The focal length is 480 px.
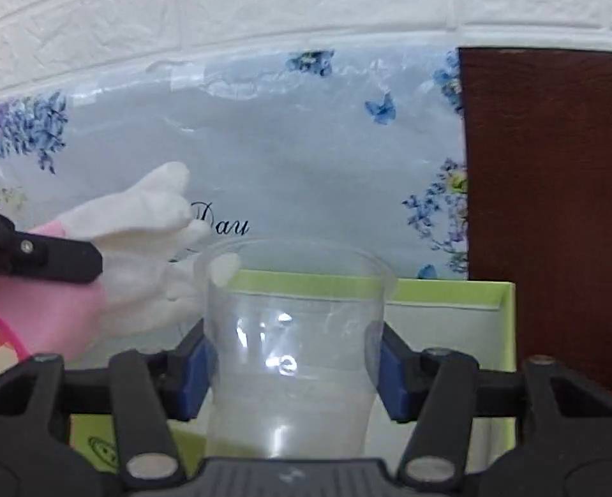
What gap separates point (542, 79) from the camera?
0.801 ft

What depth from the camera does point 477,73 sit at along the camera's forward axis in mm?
257

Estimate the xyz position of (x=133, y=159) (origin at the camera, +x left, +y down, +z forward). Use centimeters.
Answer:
(13.9, -7.1, 35.9)

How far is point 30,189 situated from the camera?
416 mm

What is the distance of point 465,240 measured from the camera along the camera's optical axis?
30.1 centimetres

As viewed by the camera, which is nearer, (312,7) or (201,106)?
(312,7)

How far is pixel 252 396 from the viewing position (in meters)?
0.12

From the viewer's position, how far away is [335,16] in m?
0.29

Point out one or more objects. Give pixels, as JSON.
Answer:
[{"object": "clear cup", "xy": [292, 344]}]

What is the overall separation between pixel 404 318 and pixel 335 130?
138mm

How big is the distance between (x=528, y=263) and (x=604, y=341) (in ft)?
0.30

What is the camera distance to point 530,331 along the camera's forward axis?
0.31 meters

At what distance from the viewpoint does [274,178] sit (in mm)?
326

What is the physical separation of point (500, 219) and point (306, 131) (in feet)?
0.46

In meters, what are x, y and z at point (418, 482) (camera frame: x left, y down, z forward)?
(-0.015, 0.032, 0.057)

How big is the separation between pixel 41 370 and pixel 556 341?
1.073 ft

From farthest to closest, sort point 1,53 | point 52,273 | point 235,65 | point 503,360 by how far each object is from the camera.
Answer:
point 1,53 > point 235,65 > point 503,360 > point 52,273

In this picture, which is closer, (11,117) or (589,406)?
(589,406)
